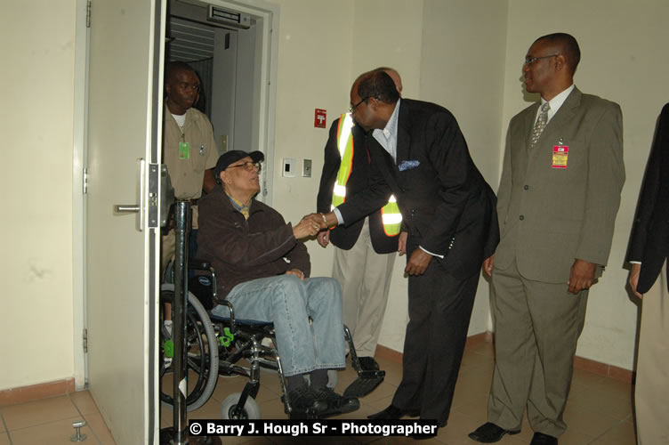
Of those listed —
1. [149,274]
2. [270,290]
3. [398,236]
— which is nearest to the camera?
[149,274]

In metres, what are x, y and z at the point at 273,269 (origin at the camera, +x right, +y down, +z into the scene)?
(-0.30, 0.23, 2.47)

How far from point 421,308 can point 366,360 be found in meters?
0.92

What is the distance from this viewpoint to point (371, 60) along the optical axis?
344 cm

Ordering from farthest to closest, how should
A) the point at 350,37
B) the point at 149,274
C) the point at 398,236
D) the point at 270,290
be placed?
1. the point at 350,37
2. the point at 398,236
3. the point at 270,290
4. the point at 149,274

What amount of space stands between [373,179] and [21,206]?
1741mm

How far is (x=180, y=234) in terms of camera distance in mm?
1688

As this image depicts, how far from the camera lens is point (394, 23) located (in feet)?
10.7

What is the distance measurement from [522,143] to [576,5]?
1.61 metres

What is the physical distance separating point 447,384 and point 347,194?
128cm

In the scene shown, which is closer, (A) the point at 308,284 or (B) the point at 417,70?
(A) the point at 308,284

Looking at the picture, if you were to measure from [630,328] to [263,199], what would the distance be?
2.44 meters

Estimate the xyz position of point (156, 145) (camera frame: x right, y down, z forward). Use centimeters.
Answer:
(-54, -24, 151)

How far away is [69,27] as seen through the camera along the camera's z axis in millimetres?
2451

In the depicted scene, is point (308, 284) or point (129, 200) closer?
point (129, 200)

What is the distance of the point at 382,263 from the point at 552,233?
1.22 metres

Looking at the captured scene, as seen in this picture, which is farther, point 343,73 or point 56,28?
point 343,73

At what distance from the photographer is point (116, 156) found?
6.09 feet

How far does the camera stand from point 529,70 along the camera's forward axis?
2174mm

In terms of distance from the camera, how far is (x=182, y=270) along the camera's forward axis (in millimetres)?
1706

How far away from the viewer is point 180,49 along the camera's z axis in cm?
588

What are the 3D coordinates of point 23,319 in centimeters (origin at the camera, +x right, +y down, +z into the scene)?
(-153, 48, 242)

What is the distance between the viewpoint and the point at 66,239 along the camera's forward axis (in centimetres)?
251
